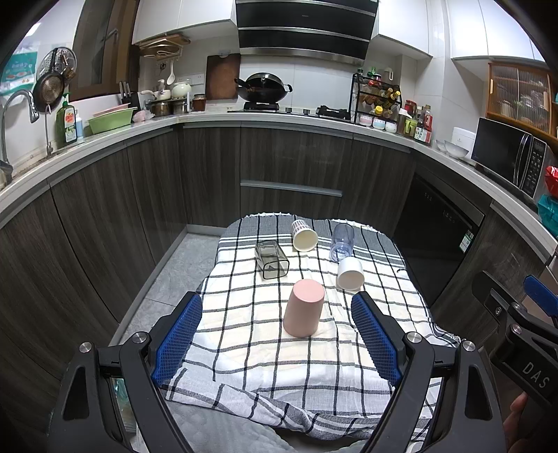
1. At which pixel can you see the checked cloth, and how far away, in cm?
[265, 362], 34 centimetres
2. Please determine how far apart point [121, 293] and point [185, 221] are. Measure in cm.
~73 centimetres.
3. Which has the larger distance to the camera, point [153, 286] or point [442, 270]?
Point [153, 286].
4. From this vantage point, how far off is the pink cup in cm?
~36 centimetres.
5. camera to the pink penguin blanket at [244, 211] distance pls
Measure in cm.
No pink penguin blanket in view.
